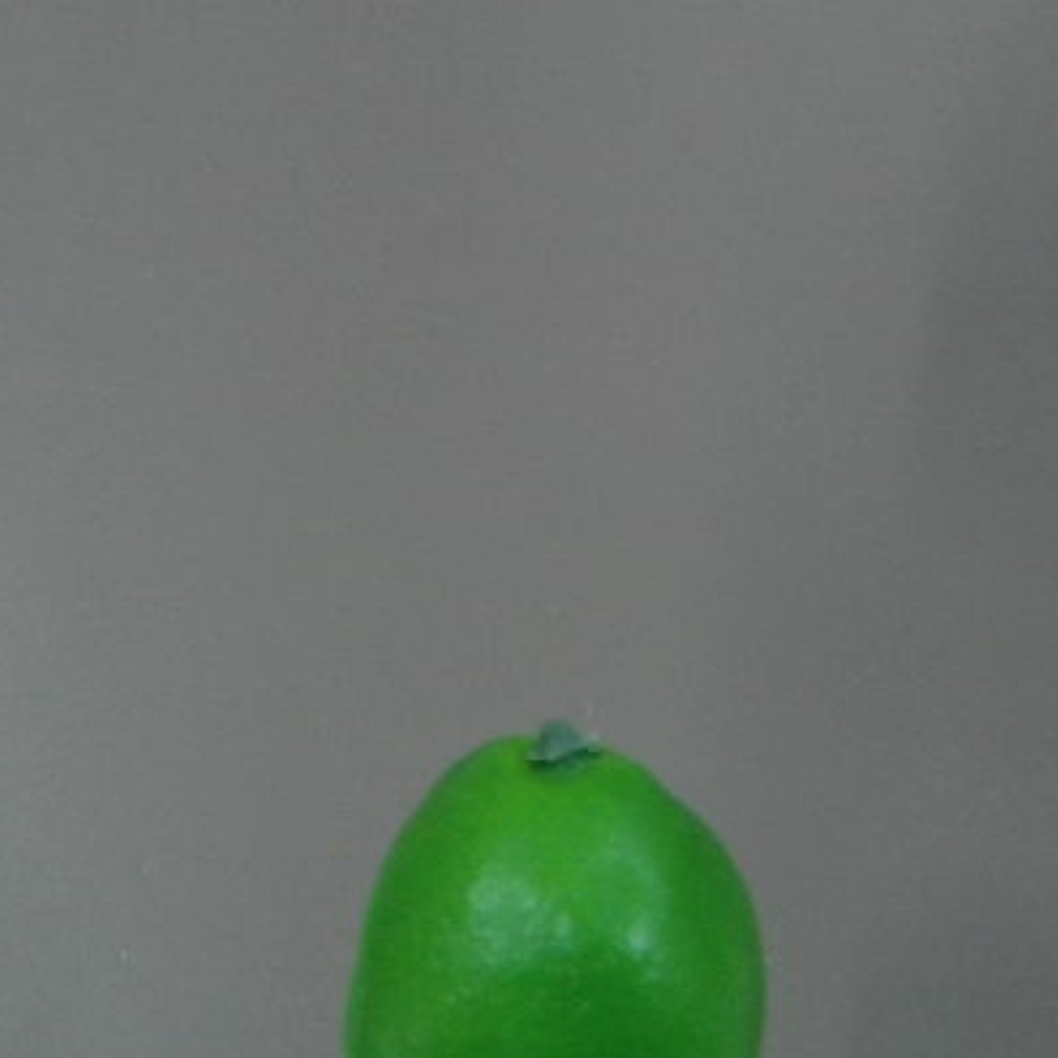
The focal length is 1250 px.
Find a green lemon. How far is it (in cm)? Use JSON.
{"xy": [557, 954], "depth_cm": 14.1}
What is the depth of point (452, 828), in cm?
15.6
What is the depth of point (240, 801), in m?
0.307
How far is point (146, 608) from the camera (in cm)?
30.0
